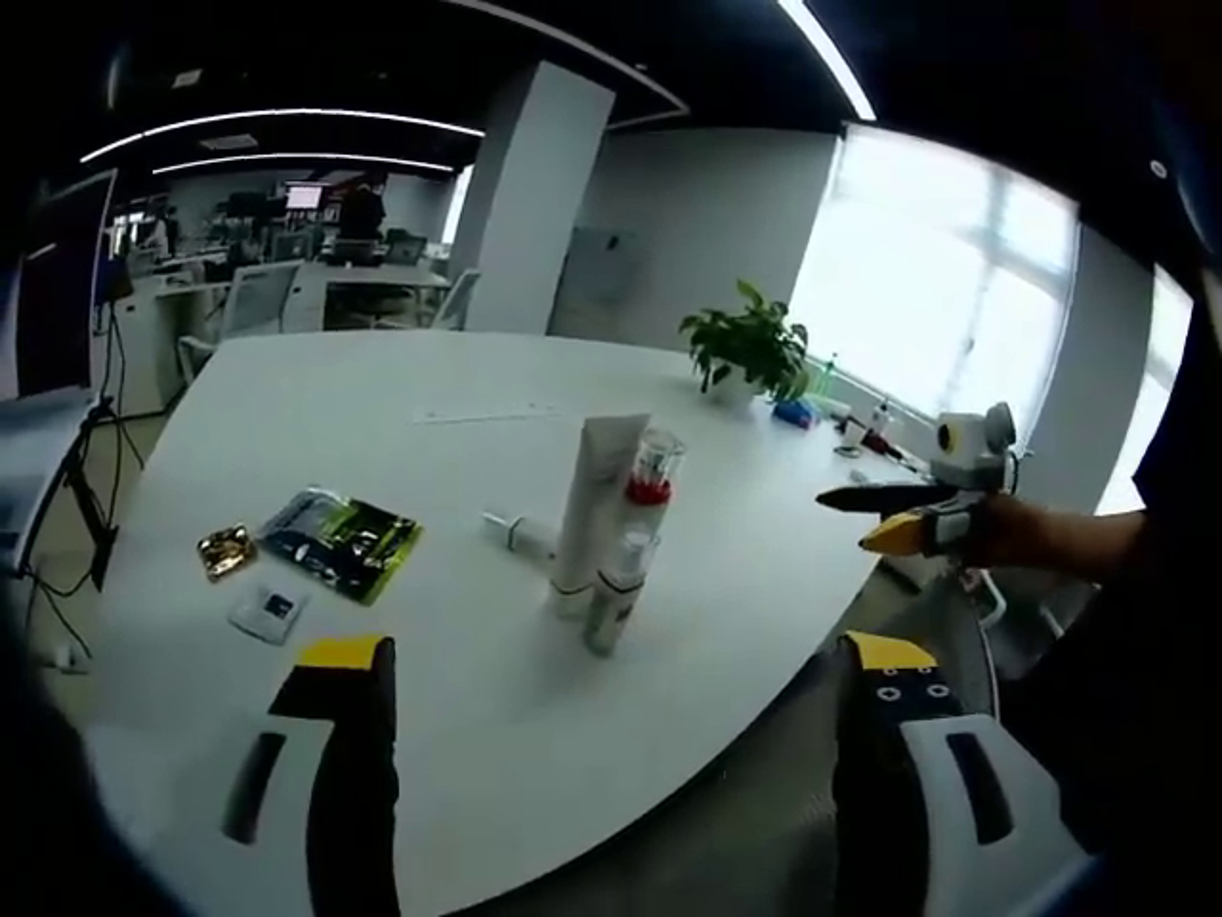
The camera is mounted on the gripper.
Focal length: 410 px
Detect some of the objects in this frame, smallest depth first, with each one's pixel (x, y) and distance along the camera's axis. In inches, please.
- white squeeze tube: [608, 447]; 10.6 in
- clear bottle: [619, 581]; 10.8 in
- clear bottle: [648, 493]; 12.4 in
- small white tube: [531, 537]; 15.5 in
- green potted plant: [737, 358]; 41.4 in
- office chair: [451, 314]; 75.4 in
- office chair: [407, 249]; 119.3 in

